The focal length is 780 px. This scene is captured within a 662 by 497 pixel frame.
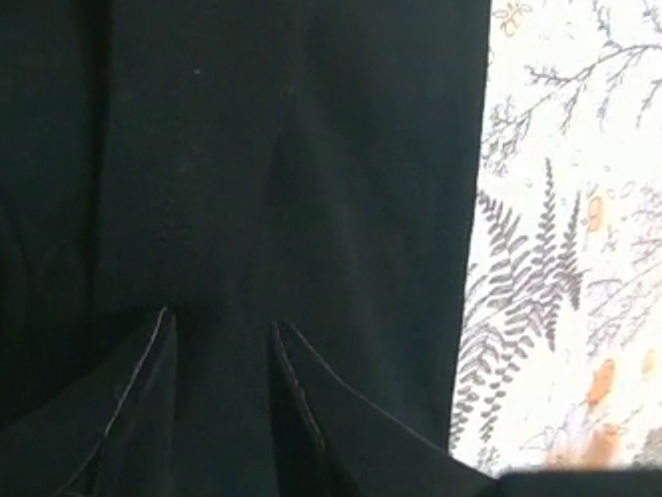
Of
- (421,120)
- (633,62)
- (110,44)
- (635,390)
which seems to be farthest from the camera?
(635,390)

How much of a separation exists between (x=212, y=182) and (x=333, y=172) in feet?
0.131

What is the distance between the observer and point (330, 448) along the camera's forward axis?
8.5 cm

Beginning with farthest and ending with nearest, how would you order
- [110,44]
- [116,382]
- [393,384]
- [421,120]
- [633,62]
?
[633,62], [393,384], [421,120], [110,44], [116,382]

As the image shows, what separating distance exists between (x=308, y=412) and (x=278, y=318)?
0.083 meters

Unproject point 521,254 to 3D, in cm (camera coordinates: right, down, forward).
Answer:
(6.2, 0.2, 26.9)

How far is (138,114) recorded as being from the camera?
133 mm

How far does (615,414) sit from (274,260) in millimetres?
239

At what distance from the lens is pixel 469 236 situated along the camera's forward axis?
0.735 ft

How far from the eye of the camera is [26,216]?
125mm

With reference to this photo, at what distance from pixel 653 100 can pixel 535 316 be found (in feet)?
0.318

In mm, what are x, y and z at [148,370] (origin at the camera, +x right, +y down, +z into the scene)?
(-27, 18, 114)

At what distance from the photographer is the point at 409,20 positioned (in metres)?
0.184

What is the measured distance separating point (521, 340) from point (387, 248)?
102mm

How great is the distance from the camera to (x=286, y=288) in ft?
0.588

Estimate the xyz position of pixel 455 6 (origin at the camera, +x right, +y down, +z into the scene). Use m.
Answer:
(0.030, -0.059, 0.196)

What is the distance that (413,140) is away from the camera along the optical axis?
0.196m

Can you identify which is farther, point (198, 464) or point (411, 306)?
point (411, 306)

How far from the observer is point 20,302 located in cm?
12.8

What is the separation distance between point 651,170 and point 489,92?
0.122 metres

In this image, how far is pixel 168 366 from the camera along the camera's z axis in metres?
0.129

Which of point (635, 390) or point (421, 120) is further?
point (635, 390)

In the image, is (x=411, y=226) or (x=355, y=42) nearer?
(x=355, y=42)
